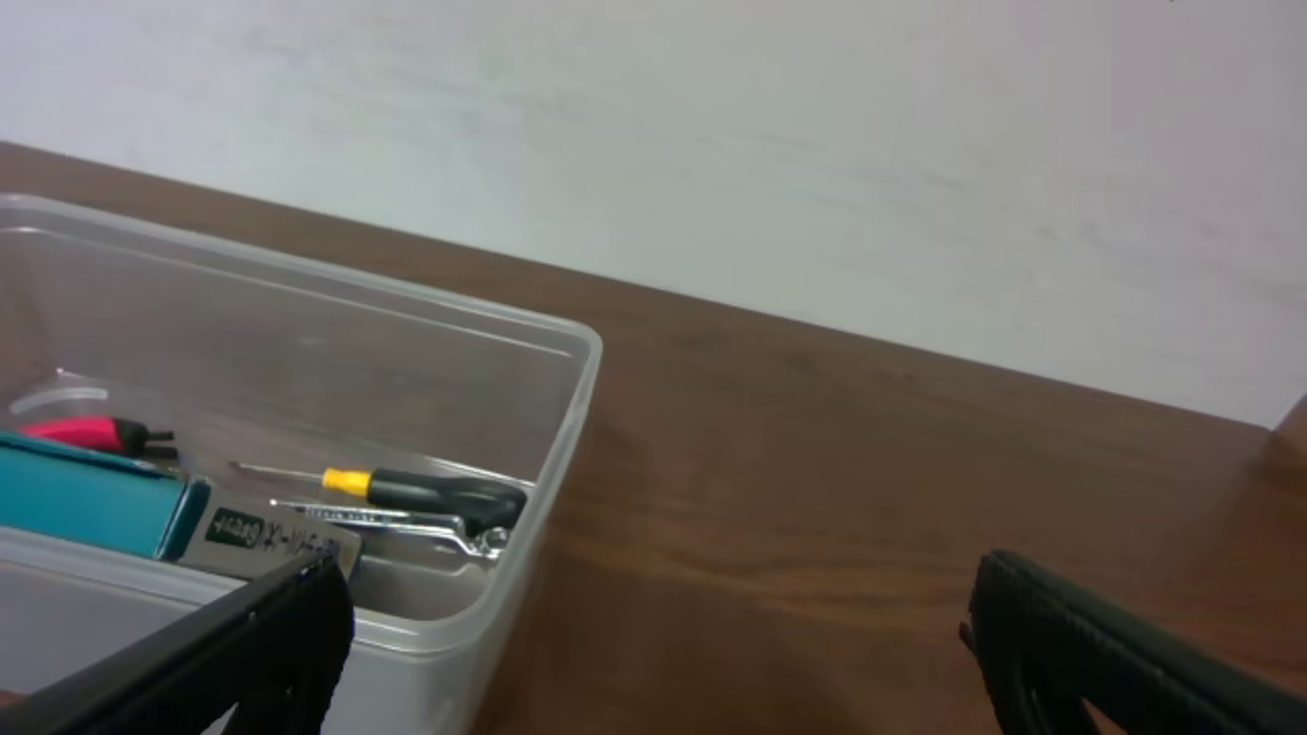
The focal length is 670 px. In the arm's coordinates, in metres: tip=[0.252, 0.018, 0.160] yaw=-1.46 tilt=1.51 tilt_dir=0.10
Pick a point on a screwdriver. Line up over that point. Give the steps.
Screwdriver: pixel (474, 499)
Where the gripper would land: below the image
Gap right in the image ≈ -0.064 m
Gap up in the image ≈ 0.185 m
Image right, in the arm's axes = (cos(yaw), sin(yaw)) = (cos(-1.46), sin(-1.46)) = (0.111, -0.994)
Image up, in the arm's axes = (-sin(yaw), cos(yaw)) = (0.994, 0.111)
Move = gap right × image right + gap up × image up = -0.064 × (0.111, -0.994) + 0.185 × (0.994, 0.111) = (0.177, 0.084) m
Target = tip + move = (0.252, 0.018) + (0.177, 0.084) = (0.429, 0.102) m
Length of the move = √(0.177² + 0.084²) = 0.196 m
Lined up before the move (within 0.02 m)? 0.196 ≥ 0.02, so no
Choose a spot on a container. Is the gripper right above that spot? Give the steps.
Container: pixel (311, 366)
Where the gripper would land: below the image
Gap right in the image ≈ -0.163 m
Gap up in the image ≈ 0.236 m
Image right, in the arm's axes = (cos(yaw), sin(yaw)) = (cos(-1.46), sin(-1.46)) = (0.111, -0.994)
Image up, in the arm's axes = (-sin(yaw), cos(yaw)) = (0.994, 0.111)
Move = gap right × image right + gap up × image up = -0.163 × (0.111, -0.994) + 0.236 × (0.994, 0.111) = (0.216, 0.188) m
Target = tip + move = (0.252, 0.018) + (0.216, 0.188) = (0.468, 0.206) m
Length of the move = √(0.216² + 0.188²) = 0.286 m
Lined up (within 0.02 m)? 0.286 ≥ 0.02, so no
